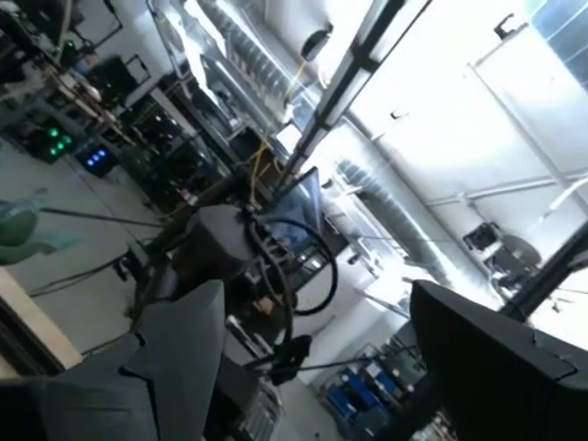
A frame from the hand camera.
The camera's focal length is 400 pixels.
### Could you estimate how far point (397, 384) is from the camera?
472 cm.

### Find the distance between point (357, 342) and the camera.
486 cm.

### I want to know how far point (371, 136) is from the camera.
425 cm.

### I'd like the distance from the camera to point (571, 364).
6 cm.

